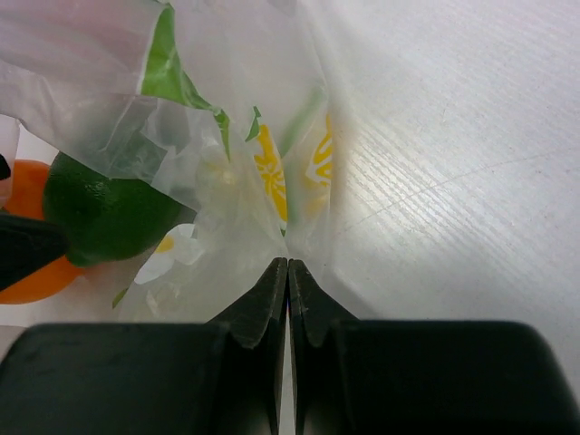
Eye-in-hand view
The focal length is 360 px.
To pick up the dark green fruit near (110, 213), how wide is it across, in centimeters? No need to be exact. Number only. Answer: 6
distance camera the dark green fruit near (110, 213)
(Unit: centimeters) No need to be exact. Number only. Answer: 18
